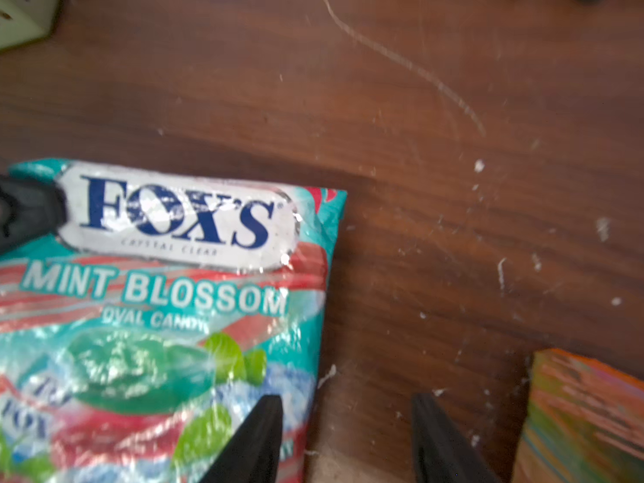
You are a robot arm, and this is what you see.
**Question:** gripper pushed 47 millimeters where it points... still short of the bag @ <154, 313>? (Y/N)
**Answer:** N

**Question:** The gripper must shift which way to line up with the bag @ <154, 313>, left or right?
**Answer:** left

**Question:** Camera frame question: should the TCP go up or down to point at the bag @ <154, 313>?
**Answer:** up

